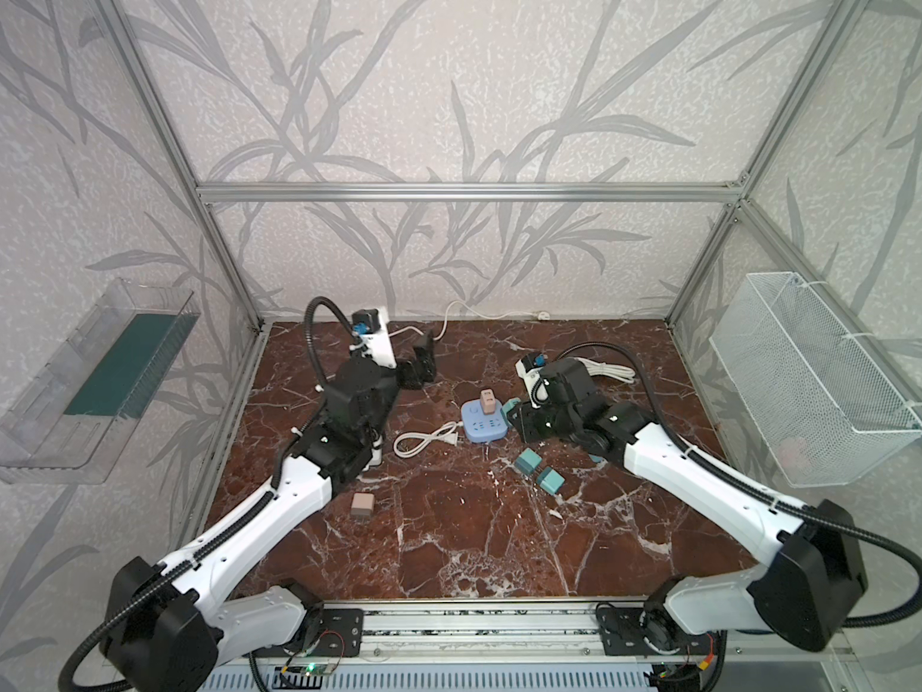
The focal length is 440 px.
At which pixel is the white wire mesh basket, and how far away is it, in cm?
(814, 419), 79.0 cm
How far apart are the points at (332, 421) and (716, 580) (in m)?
0.55
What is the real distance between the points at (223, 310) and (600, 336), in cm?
100.8
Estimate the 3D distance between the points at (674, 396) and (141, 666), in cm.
110.9
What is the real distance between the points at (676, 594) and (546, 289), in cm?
80.0
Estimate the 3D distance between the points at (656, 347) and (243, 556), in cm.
110.3
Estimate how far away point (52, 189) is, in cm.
64.0
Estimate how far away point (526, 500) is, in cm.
91.6
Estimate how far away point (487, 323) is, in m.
1.25
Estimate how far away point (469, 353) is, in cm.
117.9
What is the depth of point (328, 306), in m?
0.57
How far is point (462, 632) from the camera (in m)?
0.77
